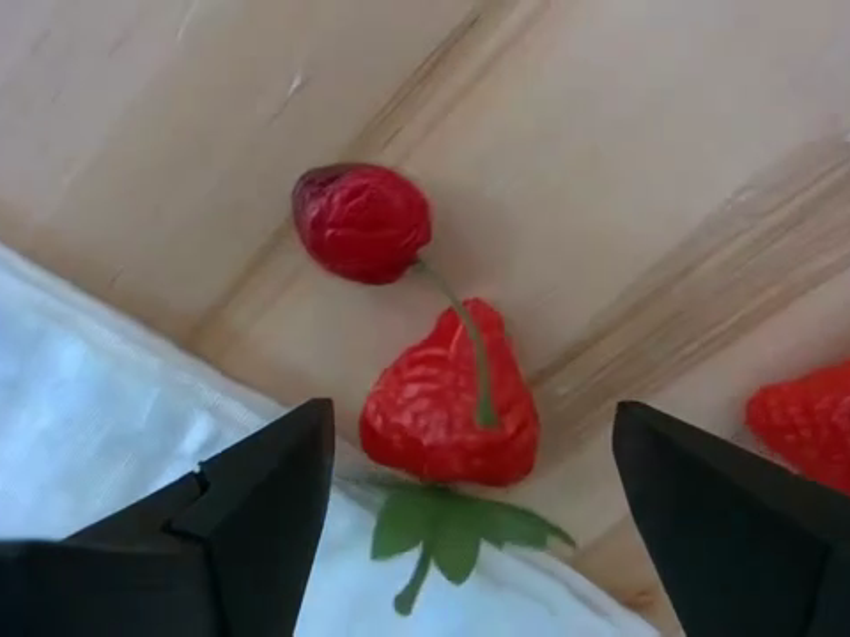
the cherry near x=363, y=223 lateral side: left
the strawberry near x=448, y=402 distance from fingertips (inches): 0.4
